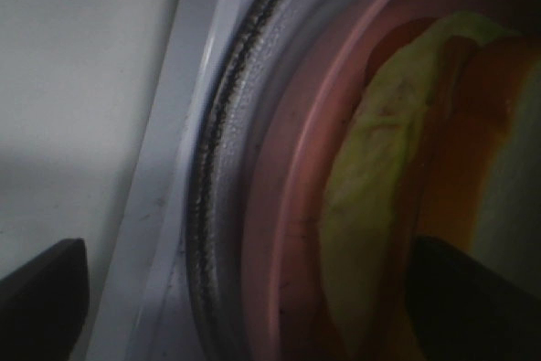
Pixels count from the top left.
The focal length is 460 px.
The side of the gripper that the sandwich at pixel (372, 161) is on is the right.
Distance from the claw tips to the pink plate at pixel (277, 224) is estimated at 1.5 centimeters.
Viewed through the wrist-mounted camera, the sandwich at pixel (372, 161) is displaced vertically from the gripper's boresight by 1.1 centimeters up.
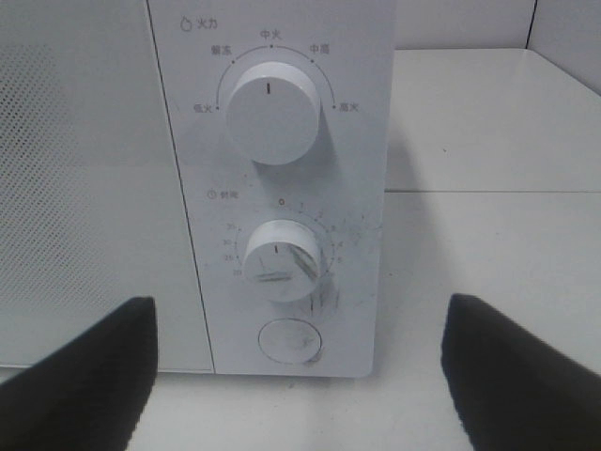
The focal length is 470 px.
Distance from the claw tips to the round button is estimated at 14.9 centimeters.
